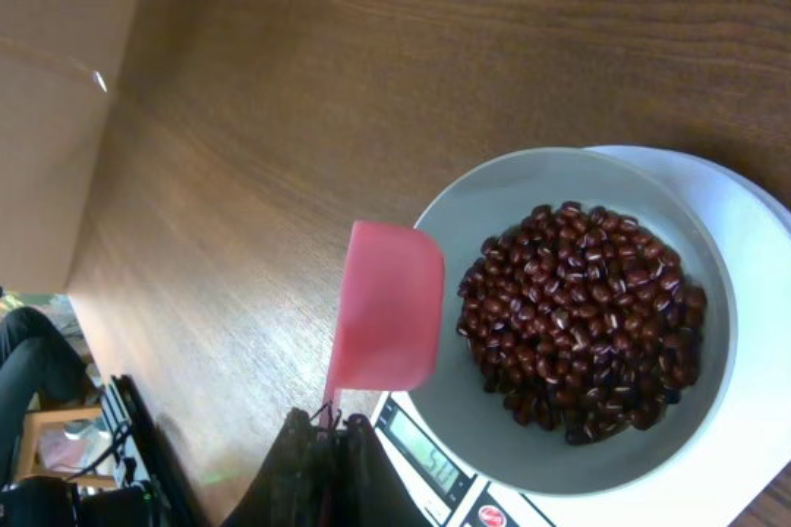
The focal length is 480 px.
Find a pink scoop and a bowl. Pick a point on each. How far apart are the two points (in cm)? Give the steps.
Pink scoop: at (385, 350), depth ≈ 10.0 cm
Bowl: at (525, 456), depth ≈ 18.2 cm
Difference across the image ≈ 8.3 cm
Depth difference = 18.2 − 10.0 = 8.2 cm
Total distance = √(difference across the image² + depth difference²) = √(8.3² + 8.2²) = 11.7 cm
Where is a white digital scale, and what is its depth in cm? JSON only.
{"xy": [697, 492], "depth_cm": 17.2}
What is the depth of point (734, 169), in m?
0.20
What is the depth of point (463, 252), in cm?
22.1
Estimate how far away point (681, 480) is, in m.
0.17
